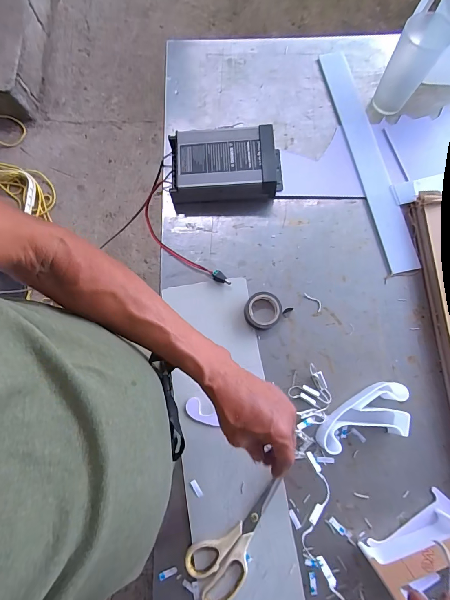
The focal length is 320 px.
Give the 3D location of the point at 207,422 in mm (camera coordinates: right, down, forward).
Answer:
(-26, 180, 474)

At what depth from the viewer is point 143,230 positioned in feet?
4.46

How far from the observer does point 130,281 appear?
1.130ft

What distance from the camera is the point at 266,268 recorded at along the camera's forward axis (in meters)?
0.53

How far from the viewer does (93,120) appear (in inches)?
58.01

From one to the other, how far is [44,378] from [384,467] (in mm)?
463

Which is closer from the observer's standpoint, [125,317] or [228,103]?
[125,317]

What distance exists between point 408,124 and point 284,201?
0.920 ft

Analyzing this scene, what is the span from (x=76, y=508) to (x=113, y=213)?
1332mm

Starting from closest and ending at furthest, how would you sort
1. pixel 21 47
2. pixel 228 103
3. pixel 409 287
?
1. pixel 409 287
2. pixel 228 103
3. pixel 21 47

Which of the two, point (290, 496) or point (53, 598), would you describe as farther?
point (290, 496)

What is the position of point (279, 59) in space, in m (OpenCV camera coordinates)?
(0.106, -0.471, 0.631)

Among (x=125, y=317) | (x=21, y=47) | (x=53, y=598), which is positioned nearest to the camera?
(x=53, y=598)

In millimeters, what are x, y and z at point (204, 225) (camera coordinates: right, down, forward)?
(-35, -128, 554)

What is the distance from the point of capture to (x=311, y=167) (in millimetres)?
577

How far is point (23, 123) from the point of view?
1.48m

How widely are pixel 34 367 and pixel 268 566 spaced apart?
16.63 inches

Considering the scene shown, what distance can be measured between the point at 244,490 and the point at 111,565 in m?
0.24

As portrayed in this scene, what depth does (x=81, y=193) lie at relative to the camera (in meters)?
1.42

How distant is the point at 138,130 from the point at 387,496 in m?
1.60

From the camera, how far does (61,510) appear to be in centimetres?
22.3

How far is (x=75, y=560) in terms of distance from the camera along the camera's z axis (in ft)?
0.73

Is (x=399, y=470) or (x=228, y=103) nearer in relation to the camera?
(x=399, y=470)
